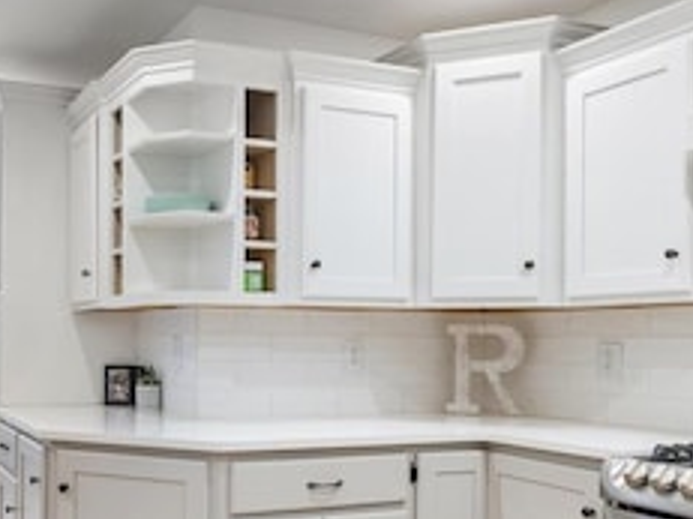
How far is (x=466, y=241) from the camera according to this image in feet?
9.99

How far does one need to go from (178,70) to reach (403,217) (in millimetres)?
969

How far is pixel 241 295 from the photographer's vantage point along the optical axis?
9.00ft

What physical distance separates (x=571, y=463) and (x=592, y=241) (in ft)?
2.51

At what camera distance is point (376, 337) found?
332 centimetres

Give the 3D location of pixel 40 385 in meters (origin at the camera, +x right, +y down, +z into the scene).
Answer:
(-1.30, 0.53, 3.15)

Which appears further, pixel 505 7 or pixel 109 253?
pixel 505 7

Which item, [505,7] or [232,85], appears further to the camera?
[505,7]

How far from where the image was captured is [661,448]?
2318 mm

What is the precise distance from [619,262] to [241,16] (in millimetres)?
1586

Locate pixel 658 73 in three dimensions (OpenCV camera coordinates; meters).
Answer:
(0.86, -0.54, 2.78)

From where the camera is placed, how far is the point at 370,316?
10.8 ft

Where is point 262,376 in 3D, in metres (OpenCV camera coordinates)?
(-0.34, 0.45, 3.03)

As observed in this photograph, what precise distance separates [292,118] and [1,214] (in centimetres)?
129

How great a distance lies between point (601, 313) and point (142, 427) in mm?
1718

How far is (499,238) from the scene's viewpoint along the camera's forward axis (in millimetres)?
3026

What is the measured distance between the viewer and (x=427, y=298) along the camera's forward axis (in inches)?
120

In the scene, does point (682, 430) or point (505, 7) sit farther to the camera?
point (505, 7)

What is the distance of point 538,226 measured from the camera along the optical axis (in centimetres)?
299

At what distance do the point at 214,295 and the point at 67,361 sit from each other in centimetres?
96

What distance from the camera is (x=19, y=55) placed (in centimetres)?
337
